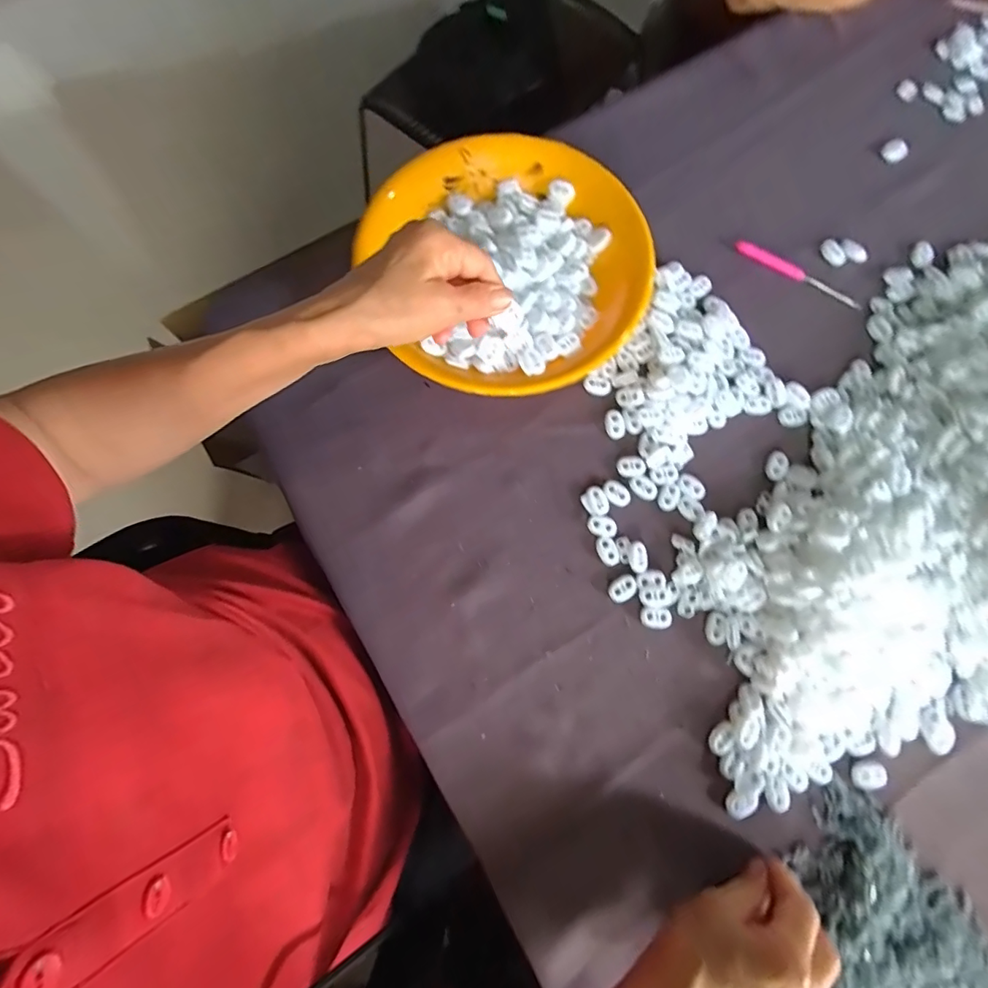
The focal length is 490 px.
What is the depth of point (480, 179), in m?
0.40
